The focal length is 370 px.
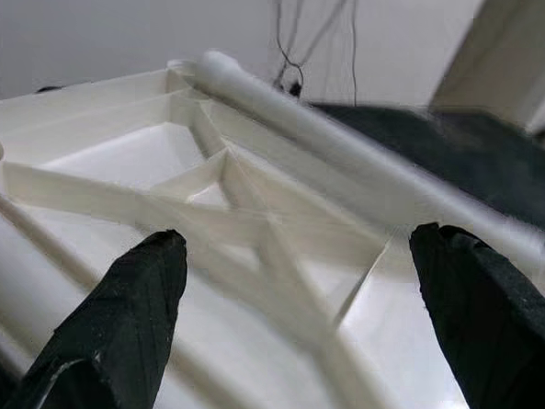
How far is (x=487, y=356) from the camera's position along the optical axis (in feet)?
0.226

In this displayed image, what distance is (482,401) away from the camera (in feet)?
0.231

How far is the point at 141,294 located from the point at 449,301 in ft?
0.216

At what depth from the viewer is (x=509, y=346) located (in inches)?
2.51

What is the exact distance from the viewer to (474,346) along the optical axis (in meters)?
0.073

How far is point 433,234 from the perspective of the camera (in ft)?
0.298

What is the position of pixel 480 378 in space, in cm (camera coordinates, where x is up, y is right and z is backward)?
(-3.3, 4.0, -7.1)

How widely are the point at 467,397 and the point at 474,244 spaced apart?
0.032m

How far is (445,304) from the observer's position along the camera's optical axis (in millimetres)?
85

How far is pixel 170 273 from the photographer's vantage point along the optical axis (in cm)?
9.0

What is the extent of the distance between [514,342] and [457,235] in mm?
28

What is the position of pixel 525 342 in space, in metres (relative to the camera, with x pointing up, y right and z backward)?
(-0.023, 0.041, -0.061)

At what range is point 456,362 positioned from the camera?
0.079 meters

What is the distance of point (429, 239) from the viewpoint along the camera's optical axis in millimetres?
92

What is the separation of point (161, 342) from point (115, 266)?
0.020 meters

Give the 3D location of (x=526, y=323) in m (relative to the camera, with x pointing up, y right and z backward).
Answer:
(-0.020, 0.042, -0.062)
